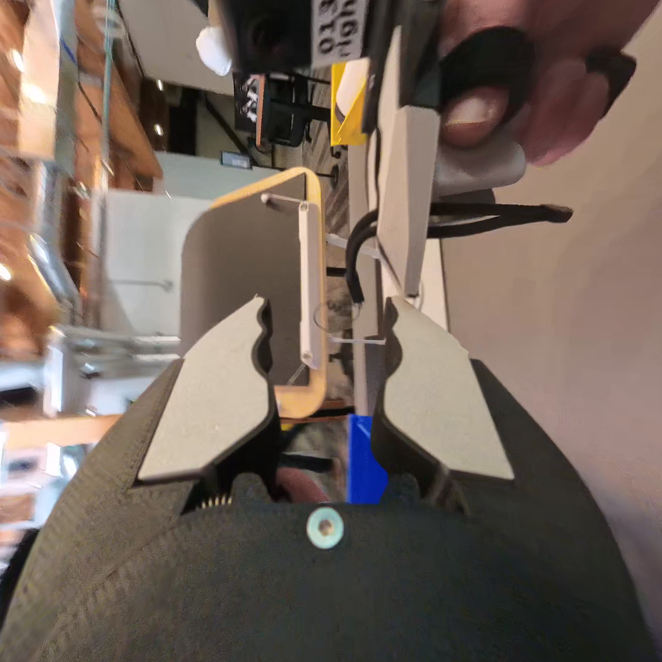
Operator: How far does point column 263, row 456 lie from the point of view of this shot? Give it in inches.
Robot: 2.9 inches or so.
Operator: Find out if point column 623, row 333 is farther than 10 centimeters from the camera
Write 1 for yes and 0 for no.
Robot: 1
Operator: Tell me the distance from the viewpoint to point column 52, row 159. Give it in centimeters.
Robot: Approximately 261.8 centimeters.
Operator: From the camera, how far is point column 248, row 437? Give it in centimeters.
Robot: Around 6.8 centimeters.
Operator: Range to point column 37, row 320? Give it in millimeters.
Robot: About 3332 millimeters from the camera.
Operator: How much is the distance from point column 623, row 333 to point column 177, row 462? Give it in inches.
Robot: roughly 10.6 inches
